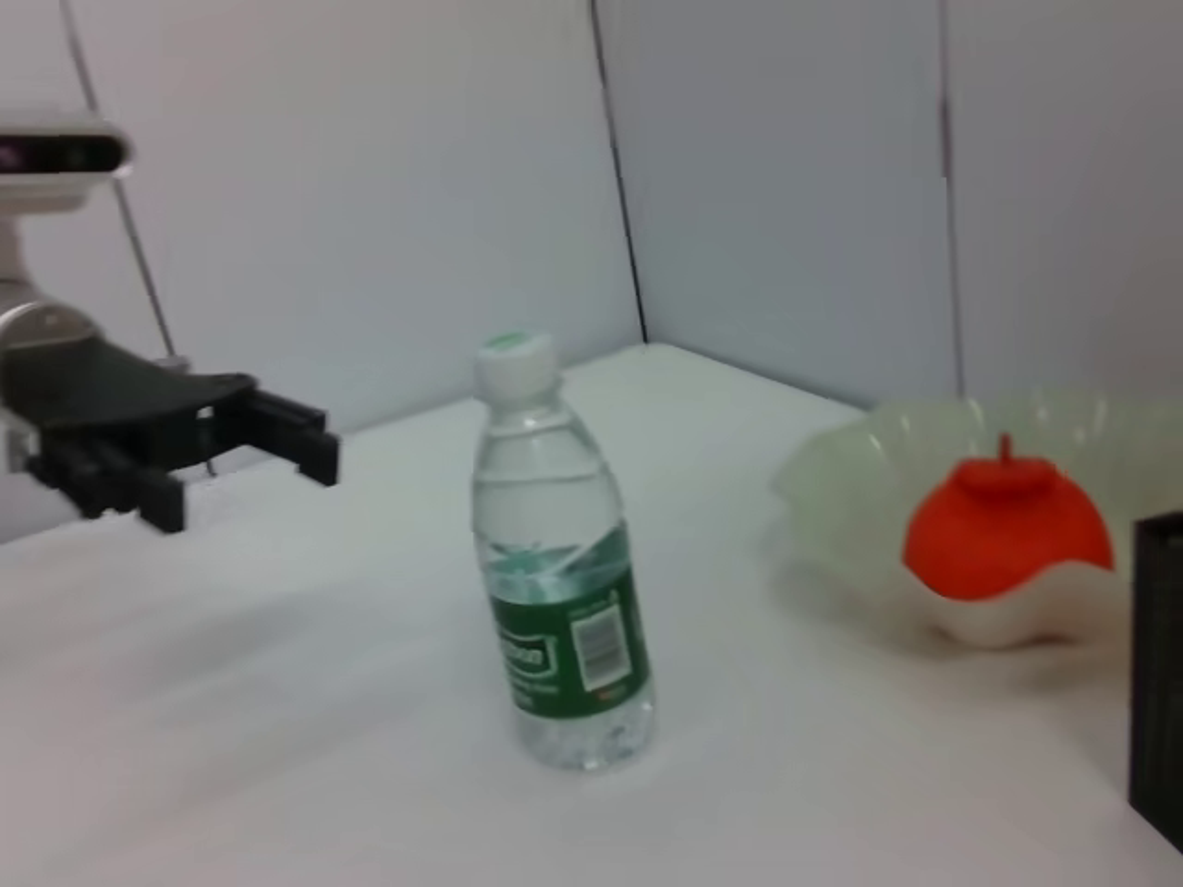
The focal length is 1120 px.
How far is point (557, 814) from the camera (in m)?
0.441
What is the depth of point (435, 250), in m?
0.935
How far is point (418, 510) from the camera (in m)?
0.754
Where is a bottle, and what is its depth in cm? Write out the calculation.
Position in the image: (557, 575)
Edge pixels: (479, 565), (628, 539)
Span in pixels = √((628 - 479)² + (565 - 539)²) = 151 px
Real span ≈ 5.9 cm
Depth = focal length · real span / span in pixels = 1120 · 5.9 / 151 = 43.8 cm
